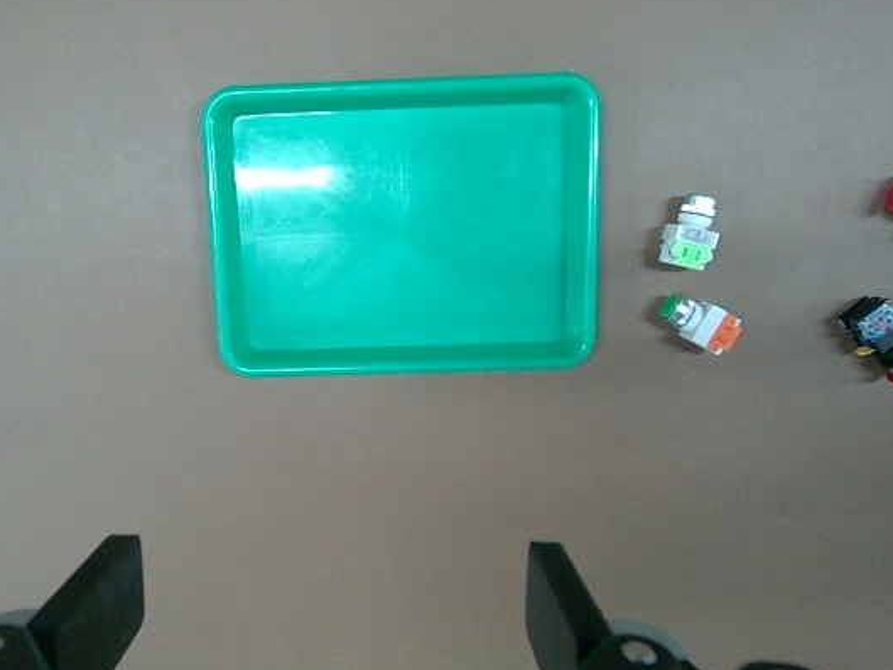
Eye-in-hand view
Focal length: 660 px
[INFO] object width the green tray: 33.4cm
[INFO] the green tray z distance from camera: 59.1cm
